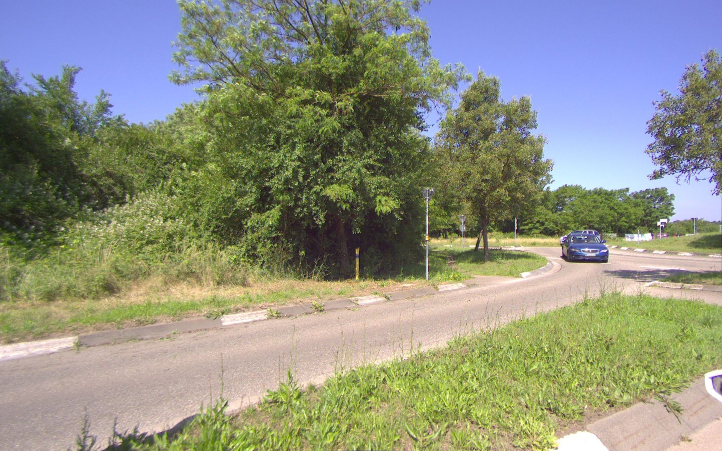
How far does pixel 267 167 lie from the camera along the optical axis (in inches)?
427

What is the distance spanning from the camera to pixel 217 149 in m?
13.5

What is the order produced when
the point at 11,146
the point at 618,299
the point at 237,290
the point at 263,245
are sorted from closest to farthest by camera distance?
the point at 618,299
the point at 237,290
the point at 263,245
the point at 11,146

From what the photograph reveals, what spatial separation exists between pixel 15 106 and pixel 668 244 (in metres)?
32.3

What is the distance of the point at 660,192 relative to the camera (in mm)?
78404

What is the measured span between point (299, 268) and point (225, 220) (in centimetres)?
285

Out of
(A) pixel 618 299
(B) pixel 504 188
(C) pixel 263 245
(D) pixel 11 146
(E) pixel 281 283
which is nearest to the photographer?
(A) pixel 618 299

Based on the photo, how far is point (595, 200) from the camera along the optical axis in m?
51.1

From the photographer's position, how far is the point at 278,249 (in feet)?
35.4

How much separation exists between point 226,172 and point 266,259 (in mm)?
4582

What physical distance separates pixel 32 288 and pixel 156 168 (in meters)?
11.7

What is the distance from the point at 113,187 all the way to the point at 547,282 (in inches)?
616

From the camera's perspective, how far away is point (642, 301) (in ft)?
20.9

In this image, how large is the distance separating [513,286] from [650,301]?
4.34 metres

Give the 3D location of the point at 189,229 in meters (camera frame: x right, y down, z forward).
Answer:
(-5.49, 0.05, 11.69)

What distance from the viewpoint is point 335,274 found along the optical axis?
1283 cm

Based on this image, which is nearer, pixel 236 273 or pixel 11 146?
pixel 236 273

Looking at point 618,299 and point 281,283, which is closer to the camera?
point 618,299

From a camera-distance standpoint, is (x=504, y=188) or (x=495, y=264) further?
(x=504, y=188)

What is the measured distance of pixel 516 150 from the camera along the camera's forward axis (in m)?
16.5

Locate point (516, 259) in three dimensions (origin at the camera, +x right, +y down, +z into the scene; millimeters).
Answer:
(7500, 1465, 18248)

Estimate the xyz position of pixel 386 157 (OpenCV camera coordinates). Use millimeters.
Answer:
(714, -2184, 11893)

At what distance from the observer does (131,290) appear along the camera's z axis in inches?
325
